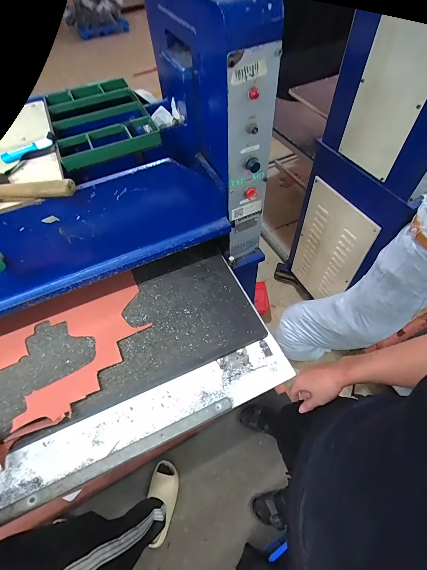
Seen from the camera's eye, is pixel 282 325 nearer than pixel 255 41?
No

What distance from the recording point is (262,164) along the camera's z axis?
1.971 feet

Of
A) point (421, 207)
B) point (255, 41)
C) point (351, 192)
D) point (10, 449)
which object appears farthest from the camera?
point (351, 192)

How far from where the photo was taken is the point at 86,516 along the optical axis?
31.20 inches

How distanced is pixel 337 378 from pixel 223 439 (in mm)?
934

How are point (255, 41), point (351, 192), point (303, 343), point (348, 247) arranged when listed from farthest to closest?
1. point (303, 343)
2. point (348, 247)
3. point (351, 192)
4. point (255, 41)

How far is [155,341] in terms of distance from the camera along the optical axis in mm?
666

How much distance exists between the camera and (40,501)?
1.675 feet

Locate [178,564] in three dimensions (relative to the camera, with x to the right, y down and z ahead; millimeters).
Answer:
(-134, 1063, 1055)

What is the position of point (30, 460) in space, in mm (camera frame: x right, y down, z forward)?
(-373, 359, 567)

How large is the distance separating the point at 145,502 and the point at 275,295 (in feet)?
4.350

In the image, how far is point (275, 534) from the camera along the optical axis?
1.089 m

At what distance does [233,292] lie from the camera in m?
0.742

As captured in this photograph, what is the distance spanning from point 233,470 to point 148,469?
14.64 inches

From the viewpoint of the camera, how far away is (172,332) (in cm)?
67.7

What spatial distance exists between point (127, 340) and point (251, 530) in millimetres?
1025

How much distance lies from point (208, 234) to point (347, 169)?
65.9 centimetres

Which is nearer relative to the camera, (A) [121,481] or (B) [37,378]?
(B) [37,378]

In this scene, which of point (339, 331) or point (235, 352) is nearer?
point (235, 352)

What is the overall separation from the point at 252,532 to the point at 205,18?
156.5 centimetres

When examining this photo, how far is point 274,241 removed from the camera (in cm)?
219.1

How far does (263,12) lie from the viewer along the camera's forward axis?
387 mm

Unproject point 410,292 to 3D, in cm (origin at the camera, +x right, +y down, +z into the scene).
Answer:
(68.4, 2.6, 96.3)
